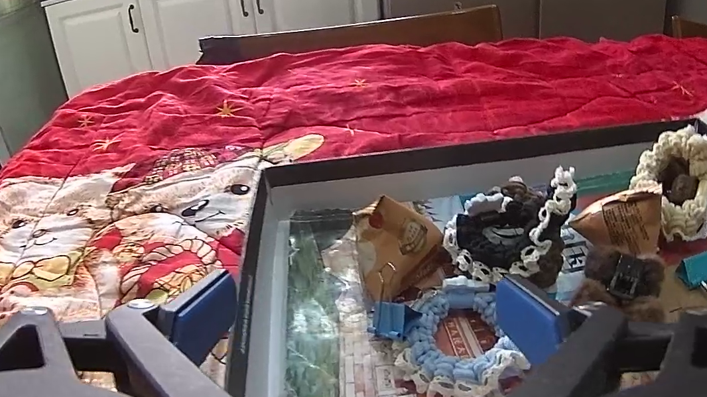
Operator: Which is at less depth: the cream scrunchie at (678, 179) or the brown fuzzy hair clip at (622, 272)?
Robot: The brown fuzzy hair clip is closer.
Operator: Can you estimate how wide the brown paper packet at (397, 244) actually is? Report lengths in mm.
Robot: Looks like 43mm.
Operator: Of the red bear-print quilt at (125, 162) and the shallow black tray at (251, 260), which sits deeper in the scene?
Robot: Probably the red bear-print quilt.
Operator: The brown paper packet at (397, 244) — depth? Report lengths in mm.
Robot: About 233mm from the camera.
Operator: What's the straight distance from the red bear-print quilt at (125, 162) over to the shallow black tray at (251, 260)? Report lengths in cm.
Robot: I'd say 23.0cm.
